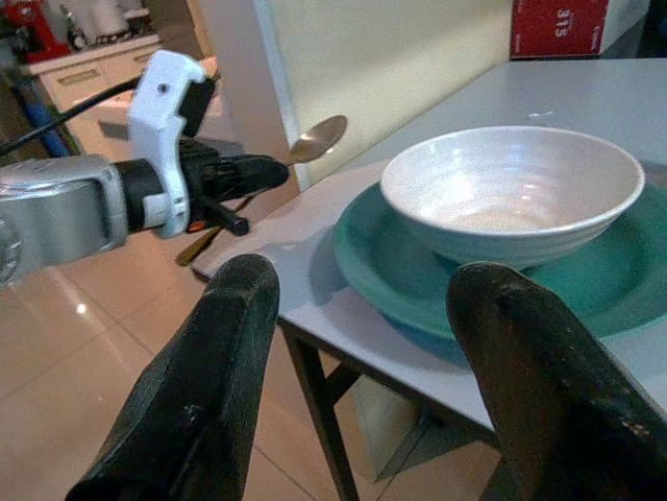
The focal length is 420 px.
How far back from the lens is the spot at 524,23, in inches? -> Measured from the camera, the spot at 524,23 is 29.1 inches away.
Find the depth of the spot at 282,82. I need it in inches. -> In this image, the depth of the spot at 282,82 is roughly 16.9 inches.
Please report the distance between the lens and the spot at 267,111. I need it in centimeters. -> Relative to the camera, the spot at 267,111 sits at a depth of 44.9 centimeters.
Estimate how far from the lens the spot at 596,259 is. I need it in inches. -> The spot at 596,259 is at a depth of 10.4 inches.
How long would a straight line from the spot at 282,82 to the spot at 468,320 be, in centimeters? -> In the real scene, the spot at 282,82 and the spot at 468,320 are separated by 39.2 centimeters, point to point.
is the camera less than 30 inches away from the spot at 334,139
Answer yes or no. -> Yes
